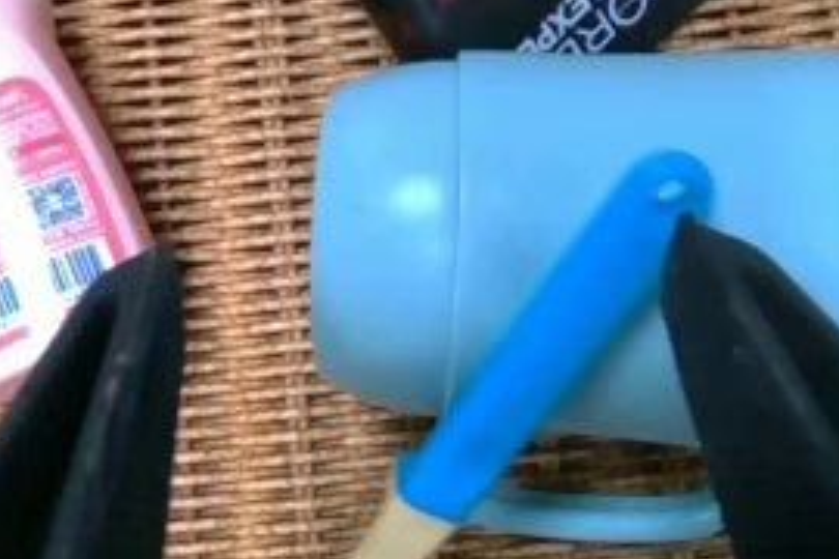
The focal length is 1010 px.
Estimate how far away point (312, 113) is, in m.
0.251
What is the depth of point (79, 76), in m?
0.253
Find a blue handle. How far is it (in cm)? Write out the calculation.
Location: (598, 287)
Opposite edges: (522, 307), (593, 364)
Size in the image = √((593 − 522)² + (364 − 307)²) = 91 px
Actual size ≈ 1.5 cm
Depth = focal length × actual size / size in the image = 1010 × 1.5 / 91 = 16.6 cm
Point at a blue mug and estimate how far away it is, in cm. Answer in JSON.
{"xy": [480, 147], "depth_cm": 17.3}
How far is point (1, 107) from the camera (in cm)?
21.9
